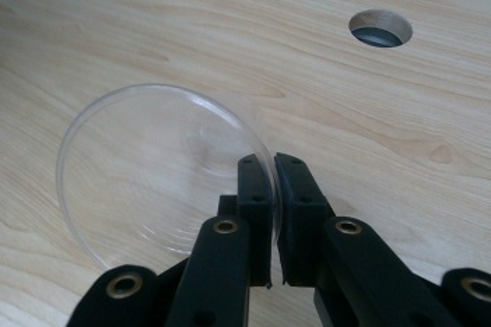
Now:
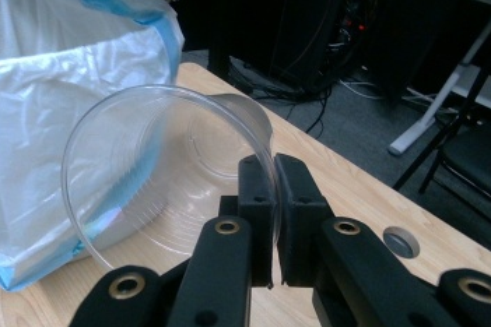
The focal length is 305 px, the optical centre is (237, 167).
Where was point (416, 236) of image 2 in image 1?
[403, 15]
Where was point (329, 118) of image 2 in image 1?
out of view
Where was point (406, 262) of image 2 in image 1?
[395, 51]
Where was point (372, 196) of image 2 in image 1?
out of view
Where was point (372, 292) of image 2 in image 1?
on the gripper
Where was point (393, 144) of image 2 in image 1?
out of view
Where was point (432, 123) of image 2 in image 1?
out of view
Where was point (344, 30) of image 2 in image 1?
out of view
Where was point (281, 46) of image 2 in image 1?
out of view
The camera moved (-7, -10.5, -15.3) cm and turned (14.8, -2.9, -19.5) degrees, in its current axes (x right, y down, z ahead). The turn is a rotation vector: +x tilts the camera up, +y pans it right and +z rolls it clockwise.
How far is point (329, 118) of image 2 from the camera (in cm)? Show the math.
In image 1: out of view, so can't triangulate
Estimated depth ≈ 171.9 cm
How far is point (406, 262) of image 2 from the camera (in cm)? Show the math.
In image 1: (395, 51)
Lens distortion: small
Corrected for the turn = (395, 51) rotated by (-14.8, 2.9, 19.5) degrees = (425, 191)
Disparity in y = 191 - 262 = -71 px
Pixels from centre = 191 - 167 = 24 px
Depth = (focal length × move down - pixels from centre × move ahead) / disparity = (305 × (-10.5) - 24 × (-15.3)) / (-71) = (-3202.5 - (-367.2)) / (-71) = -2835.3 / (-71) = 39.9 cm
